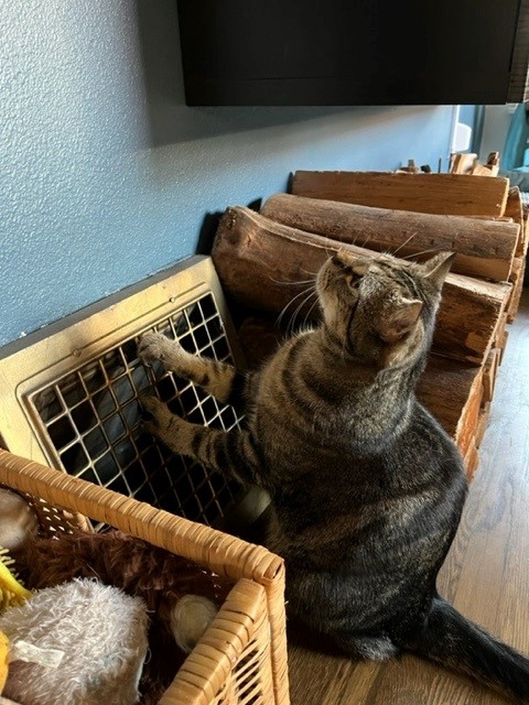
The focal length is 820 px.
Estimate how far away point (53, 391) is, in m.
0.789
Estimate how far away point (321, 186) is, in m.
1.171
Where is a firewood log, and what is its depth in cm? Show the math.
Location: (296, 262)
Endpoints: (213, 247), (497, 323)
Size in pixels = sqrt((497 - 213)^2 + (323 - 247)^2) = 294 px
Physical size ≈ 35.0 cm
Depth = focal length * physical size / size in pixels = 820 * 35.0 / 294 = 97.6 cm
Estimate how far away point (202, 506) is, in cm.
92.9
